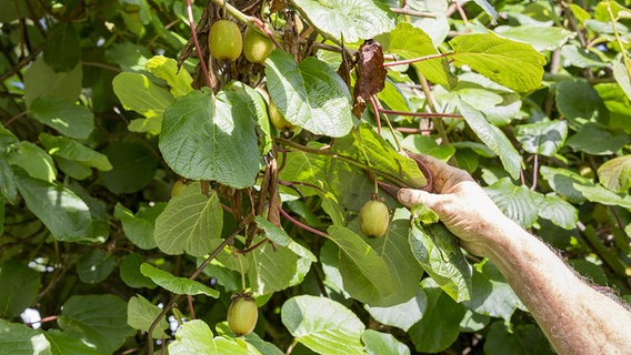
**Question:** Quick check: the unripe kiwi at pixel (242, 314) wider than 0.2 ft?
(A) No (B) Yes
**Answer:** A

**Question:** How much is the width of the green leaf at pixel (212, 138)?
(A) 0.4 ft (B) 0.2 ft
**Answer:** A

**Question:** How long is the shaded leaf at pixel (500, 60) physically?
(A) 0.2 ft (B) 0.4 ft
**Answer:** B

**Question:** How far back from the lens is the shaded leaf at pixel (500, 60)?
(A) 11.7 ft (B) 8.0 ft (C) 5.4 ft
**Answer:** C

